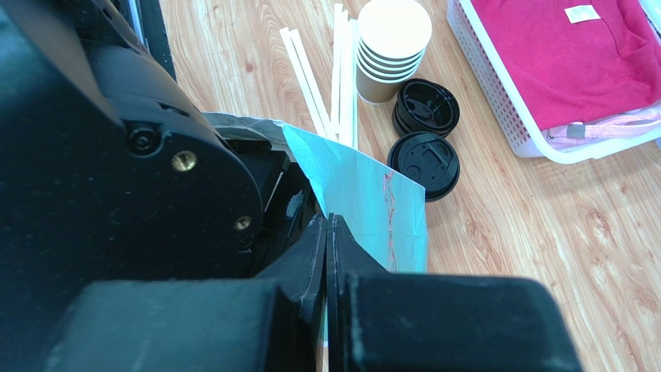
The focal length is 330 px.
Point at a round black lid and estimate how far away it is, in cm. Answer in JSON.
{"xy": [423, 158], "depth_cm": 39.8}
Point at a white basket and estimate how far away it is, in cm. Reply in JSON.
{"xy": [568, 155], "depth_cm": 40.5}
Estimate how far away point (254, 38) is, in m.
0.548
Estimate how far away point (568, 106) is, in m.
0.450
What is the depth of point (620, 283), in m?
0.473
